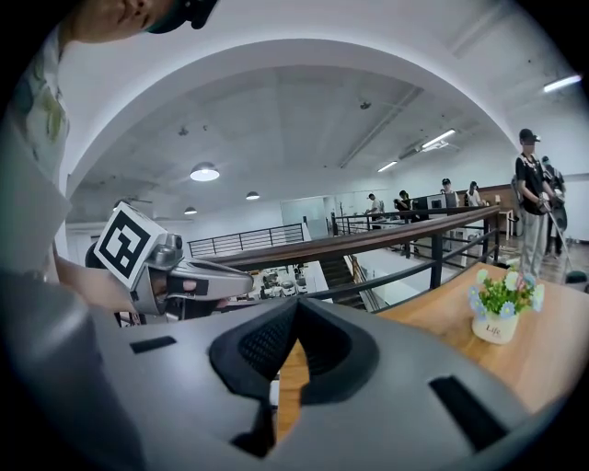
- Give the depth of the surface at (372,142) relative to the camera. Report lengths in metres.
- Looks like 3.672 metres.
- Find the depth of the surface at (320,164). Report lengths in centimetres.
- About 500.7 centimetres.
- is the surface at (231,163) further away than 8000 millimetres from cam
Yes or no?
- no
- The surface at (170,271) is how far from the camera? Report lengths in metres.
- Approximately 0.115 metres.
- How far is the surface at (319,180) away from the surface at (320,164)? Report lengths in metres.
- I'd say 0.660 metres.
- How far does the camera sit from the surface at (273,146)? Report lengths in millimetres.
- Its depth is about 3772 millimetres.
